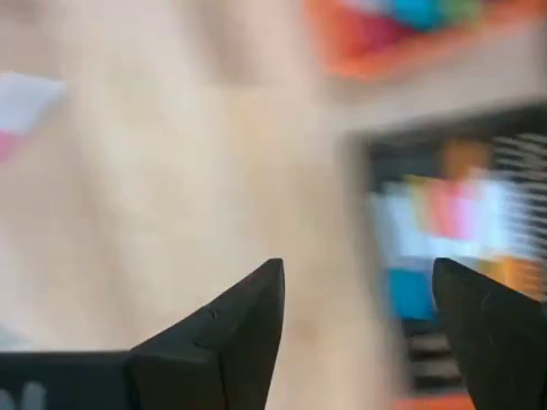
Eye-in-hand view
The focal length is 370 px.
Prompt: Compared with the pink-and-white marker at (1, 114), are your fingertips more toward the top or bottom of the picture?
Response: bottom

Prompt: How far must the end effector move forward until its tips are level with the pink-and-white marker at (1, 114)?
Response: 16 centimeters

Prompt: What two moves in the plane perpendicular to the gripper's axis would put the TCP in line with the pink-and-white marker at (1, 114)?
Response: left by 23 centimeters and up by 3 centimeters

